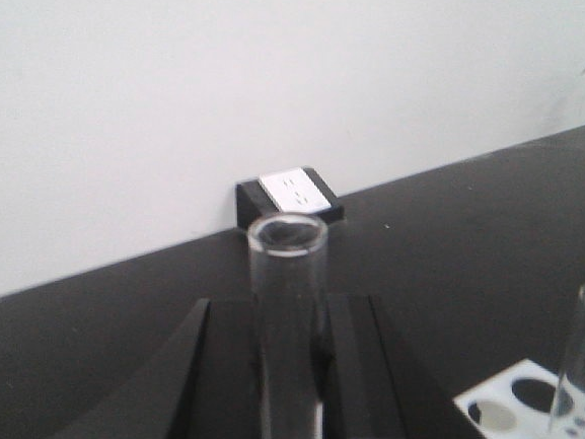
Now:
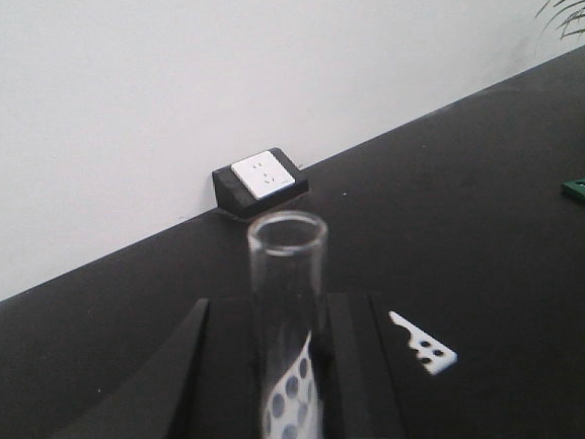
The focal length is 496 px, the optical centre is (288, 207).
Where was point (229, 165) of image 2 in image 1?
[256, 178]
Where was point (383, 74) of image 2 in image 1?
[429, 107]
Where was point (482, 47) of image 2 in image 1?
[526, 97]
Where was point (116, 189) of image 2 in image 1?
[125, 185]
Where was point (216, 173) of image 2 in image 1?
[240, 185]
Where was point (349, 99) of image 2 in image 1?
[391, 128]
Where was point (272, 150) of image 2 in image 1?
[306, 169]
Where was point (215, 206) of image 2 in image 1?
[235, 225]
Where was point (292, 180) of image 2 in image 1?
[328, 205]
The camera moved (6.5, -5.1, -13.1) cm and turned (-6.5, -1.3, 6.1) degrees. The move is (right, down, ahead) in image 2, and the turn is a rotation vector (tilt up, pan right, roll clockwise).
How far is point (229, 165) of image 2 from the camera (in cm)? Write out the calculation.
In image 1: (256, 178)
Lens distortion: small
With the camera's turn undone = (256, 178) rotated by (6.5, 1.3, -6.1) degrees = (261, 124)
Parallax in y = 124 − 165 = -41 px
Pixels from centre = 124 − 207 = -83 px
Depth = (focal length × move down − pixels from centre × move ahead) ÷ parallax = (496 × (-5.1) − (-83) × (-13.1)) ÷ (-41) = (-2529.6 − 1087.3) ÷ (-41) = -3616.9 ÷ (-41) = 88.2 cm
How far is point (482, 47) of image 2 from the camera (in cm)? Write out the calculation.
In image 1: (526, 97)
Lens distortion: small
With the camera's turn undone = (526, 97) rotated by (6.5, 1.3, -6.1) degrees = (532, 8)
Parallax in x = 532 − 482 = 50 px
Pixels from centre = 532 − 288 = 244 px
Depth = (focal length × move right − pixels from centre × move ahead) ÷ parallax = (496 × 6.5 − 244 × (-13.1)) ÷ 50 = (3224 − (-3196.4)) ÷ 50 = 6420.4 ÷ 50 = 128.4 cm
